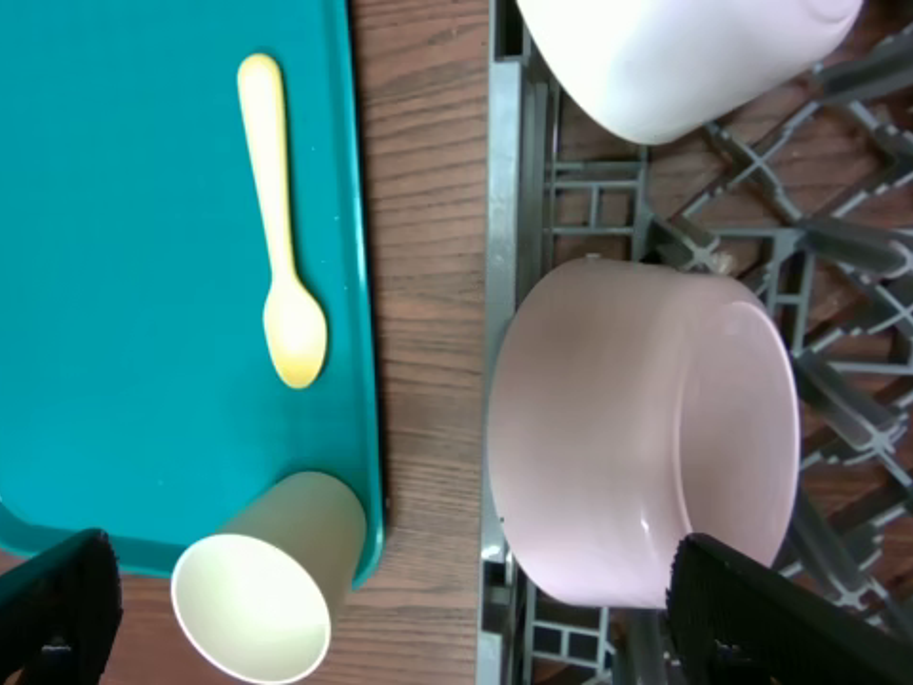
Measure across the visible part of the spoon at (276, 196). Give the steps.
Actual size ≈ 16.0 cm
Endpoints: (256, 54), (304, 387)
Size in the image = sqrt((304 - 256)^2 + (387 - 54)^2) = 336 px
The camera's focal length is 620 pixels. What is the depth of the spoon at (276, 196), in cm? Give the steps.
Distance = focal length * actual size / size in the image = 620 * 16.0 / 336 = 29.5 cm
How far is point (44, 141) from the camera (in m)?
0.337
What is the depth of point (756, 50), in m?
0.143
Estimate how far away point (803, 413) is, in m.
0.254
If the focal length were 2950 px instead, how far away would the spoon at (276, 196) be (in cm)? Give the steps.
Distance = focal length * actual size / size in the image = 2950 * 16.0 / 336 = 140.5 cm
